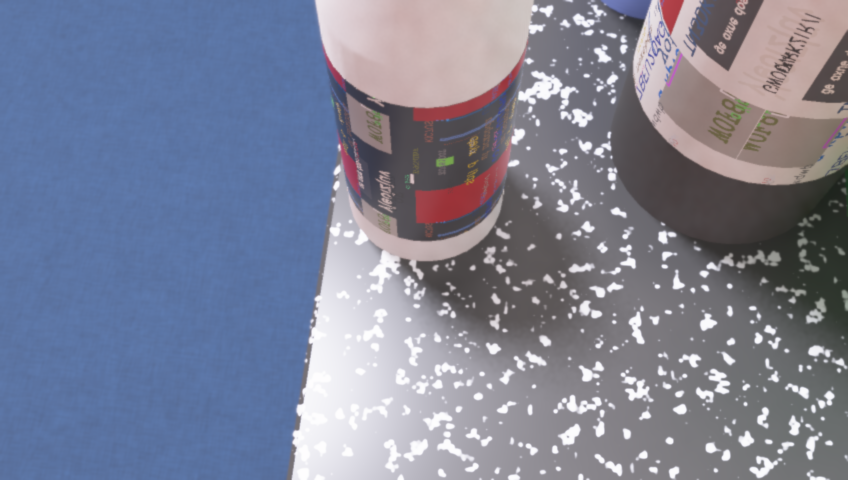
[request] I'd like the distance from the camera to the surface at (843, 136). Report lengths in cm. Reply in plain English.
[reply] The camera is separated from the surface at (843, 136) by 23.5 centimetres.
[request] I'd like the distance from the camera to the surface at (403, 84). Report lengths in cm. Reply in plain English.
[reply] The camera is separated from the surface at (403, 84) by 20.3 centimetres.
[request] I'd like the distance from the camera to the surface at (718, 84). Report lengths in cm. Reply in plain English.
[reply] The camera is separated from the surface at (718, 84) by 22.9 centimetres.
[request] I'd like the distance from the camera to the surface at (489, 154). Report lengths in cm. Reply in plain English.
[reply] The camera is separated from the surface at (489, 154) by 24.2 centimetres.
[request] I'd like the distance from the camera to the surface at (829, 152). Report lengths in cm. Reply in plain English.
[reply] The camera is separated from the surface at (829, 152) by 24.2 centimetres.
